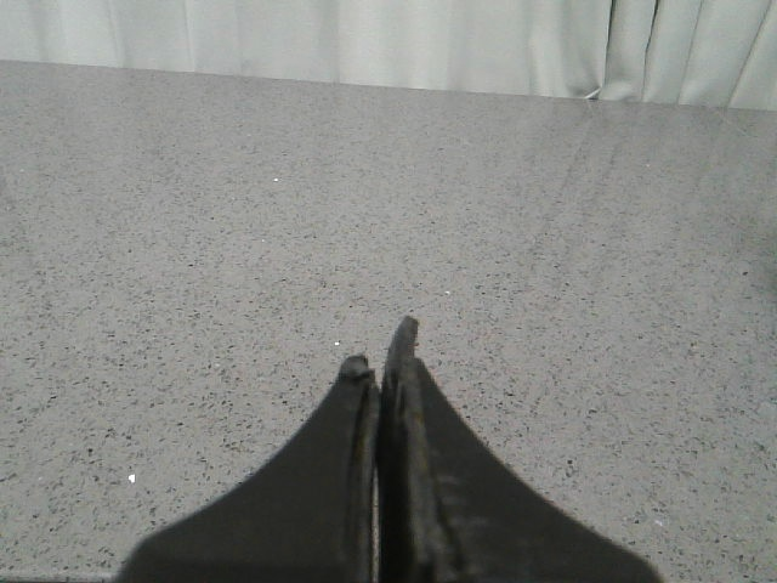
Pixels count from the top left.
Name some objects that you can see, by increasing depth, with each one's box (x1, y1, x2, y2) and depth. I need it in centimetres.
1. black object: [117, 317, 660, 583], 9.1 cm
2. white curtain: [0, 0, 777, 111], 75.1 cm

